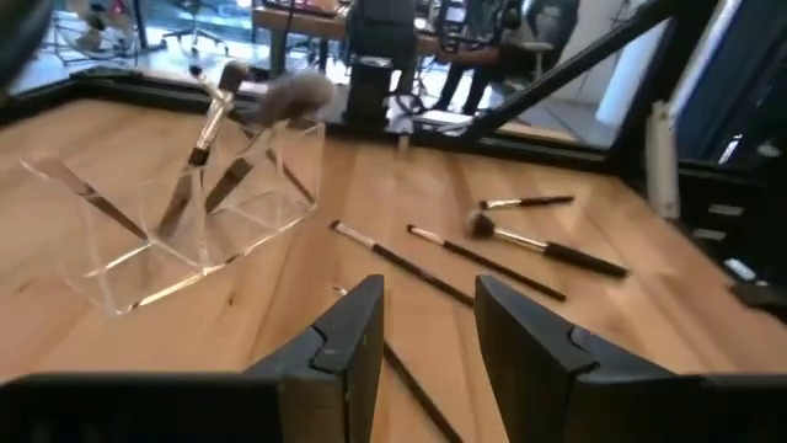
1. If the gripper moves 8 cm in the direction it points, is it still short of the thin dark brush located at (401, 262), or not? Reply YES or NO.
YES
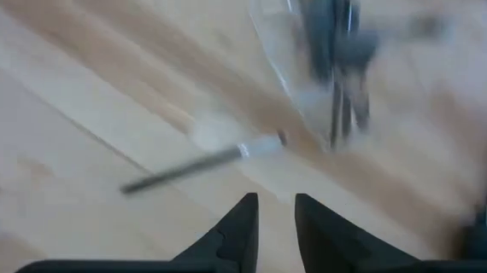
2. If the gripper moves 6 cm in the direction it points, is it still short of the loose brush located at (203, 162), or not? Reply YES or NO.
YES
